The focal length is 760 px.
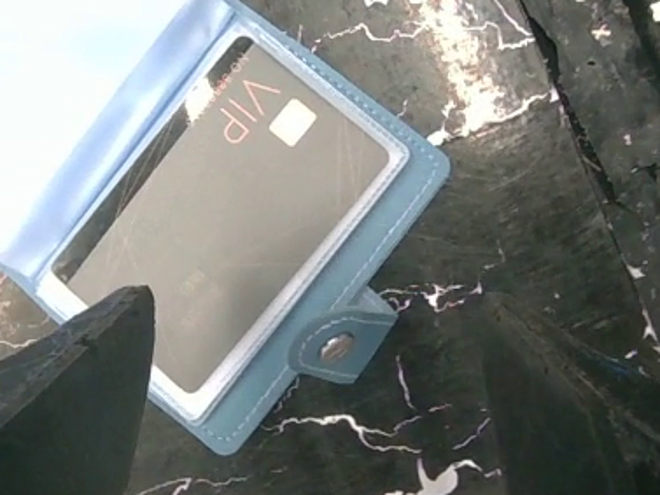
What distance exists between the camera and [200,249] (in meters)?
0.206

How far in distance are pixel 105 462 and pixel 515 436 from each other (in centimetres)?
6.5

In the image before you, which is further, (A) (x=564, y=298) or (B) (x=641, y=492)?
(A) (x=564, y=298)

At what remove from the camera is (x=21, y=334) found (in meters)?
0.225

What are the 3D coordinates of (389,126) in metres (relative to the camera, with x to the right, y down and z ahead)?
(0.016, -0.033, 0.205)

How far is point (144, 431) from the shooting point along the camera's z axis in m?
0.227

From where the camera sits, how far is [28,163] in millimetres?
205

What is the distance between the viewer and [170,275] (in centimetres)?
20.7

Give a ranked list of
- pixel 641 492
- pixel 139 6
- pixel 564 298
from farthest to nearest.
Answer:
pixel 564 298 > pixel 139 6 > pixel 641 492

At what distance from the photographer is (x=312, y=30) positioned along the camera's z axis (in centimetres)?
21.5

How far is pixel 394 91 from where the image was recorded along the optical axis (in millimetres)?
217

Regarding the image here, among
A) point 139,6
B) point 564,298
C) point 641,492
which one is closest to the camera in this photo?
point 641,492

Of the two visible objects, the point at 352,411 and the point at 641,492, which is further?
the point at 352,411

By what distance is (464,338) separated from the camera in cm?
22.3

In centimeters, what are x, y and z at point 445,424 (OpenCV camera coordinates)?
(3.4, 5.2, 22.6)

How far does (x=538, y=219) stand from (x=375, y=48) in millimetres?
68

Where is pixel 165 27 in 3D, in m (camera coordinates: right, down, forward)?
(-0.045, -0.060, 0.204)

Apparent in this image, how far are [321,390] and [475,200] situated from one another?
72 millimetres

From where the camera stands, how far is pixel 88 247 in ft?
0.684

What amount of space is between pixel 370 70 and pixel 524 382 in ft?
0.404

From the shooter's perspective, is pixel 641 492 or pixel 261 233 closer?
pixel 641 492

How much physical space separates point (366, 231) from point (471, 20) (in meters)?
0.069

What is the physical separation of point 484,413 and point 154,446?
98mm
